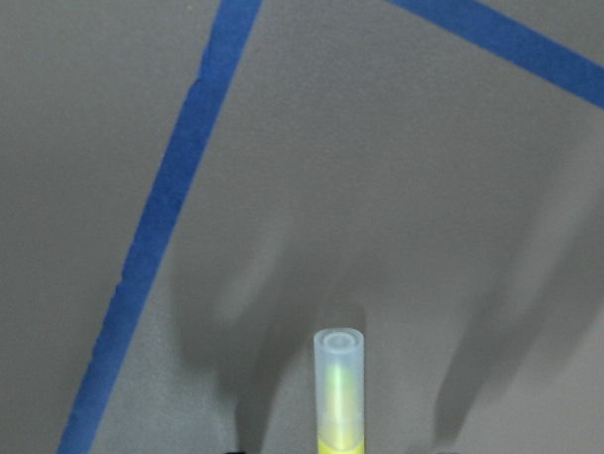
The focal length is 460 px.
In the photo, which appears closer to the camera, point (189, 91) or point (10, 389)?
point (189, 91)

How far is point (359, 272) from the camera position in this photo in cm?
14.7

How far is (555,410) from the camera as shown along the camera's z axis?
0.541ft

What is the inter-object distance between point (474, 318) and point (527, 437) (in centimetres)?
5.4

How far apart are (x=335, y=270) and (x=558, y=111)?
8.2 cm

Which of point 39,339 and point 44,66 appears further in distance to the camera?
point 39,339

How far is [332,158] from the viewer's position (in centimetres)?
13.6

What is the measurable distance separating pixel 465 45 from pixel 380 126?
0.03m

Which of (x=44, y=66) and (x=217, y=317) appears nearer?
(x=44, y=66)

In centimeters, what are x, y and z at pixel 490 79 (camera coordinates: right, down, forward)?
(5.5, -4.3, 13.3)

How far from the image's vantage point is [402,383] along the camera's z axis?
158 mm

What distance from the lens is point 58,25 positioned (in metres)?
0.12

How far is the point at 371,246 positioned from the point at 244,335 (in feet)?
0.17

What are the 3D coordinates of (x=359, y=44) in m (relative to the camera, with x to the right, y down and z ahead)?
(0.016, -0.051, 0.128)

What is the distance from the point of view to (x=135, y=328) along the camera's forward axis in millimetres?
148

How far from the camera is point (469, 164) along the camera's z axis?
0.14 m

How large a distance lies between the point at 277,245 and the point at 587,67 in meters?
0.11

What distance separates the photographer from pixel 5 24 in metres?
0.12

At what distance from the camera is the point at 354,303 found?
150 mm

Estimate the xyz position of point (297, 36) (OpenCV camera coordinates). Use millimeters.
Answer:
(-1, -53, 127)

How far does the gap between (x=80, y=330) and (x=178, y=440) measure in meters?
0.05
